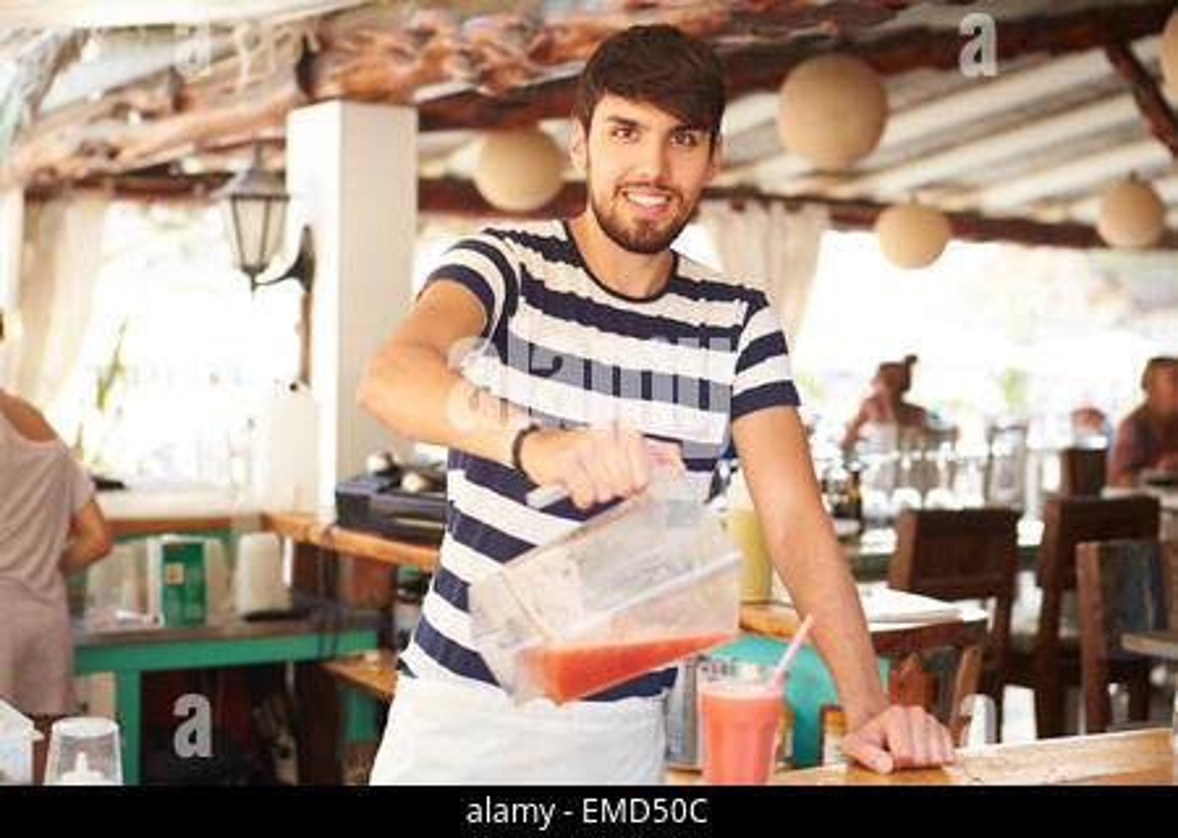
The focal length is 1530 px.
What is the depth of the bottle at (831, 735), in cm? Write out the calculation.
Opposite edges: (832, 705), (833, 765)
Real size: about 10.6 cm
Apparent size = sqrt((833 - 832)^2 + (765 - 705)^2) = 60 px
Depth = focal length * real size / apparent size = 1530 * 10.6 / 60 = 270.3 cm
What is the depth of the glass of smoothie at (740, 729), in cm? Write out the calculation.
Opposite edges: (738, 661), (738, 785)
Real size: about 10.8 cm
Apparent size = 785 - 661 = 124 px
Depth = focal length * real size / apparent size = 1530 * 10.8 / 124 = 133.3 cm
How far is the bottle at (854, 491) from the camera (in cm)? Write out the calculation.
Opposite edges: (854, 462), (858, 527)
Real size: about 19.7 cm
Apparent size = sqrt((858 - 854)^2 + (527 - 462)^2) = 65 px
Depth = focal length * real size / apparent size = 1530 * 19.7 / 65 = 463.7 cm
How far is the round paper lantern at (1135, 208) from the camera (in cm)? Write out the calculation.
Opposite edges: (1132, 174), (1132, 250)
Real size: about 31.2 cm
Apparent size = 250 - 174 = 76 px
Depth = focal length * real size / apparent size = 1530 * 31.2 / 76 = 628.1 cm
